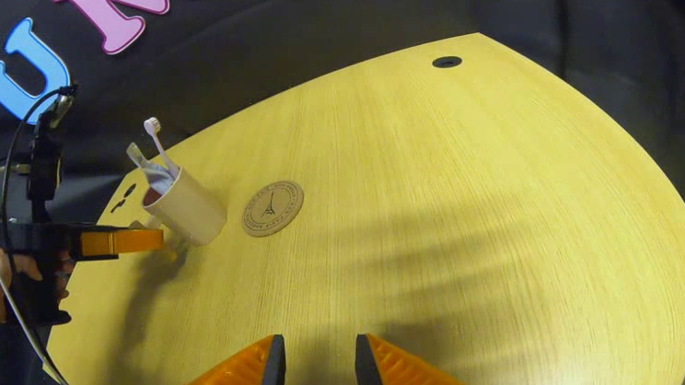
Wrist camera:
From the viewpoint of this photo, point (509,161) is 254mm away.
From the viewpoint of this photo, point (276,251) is 299mm away.
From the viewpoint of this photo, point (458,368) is 152mm away.
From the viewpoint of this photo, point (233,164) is 475mm away.
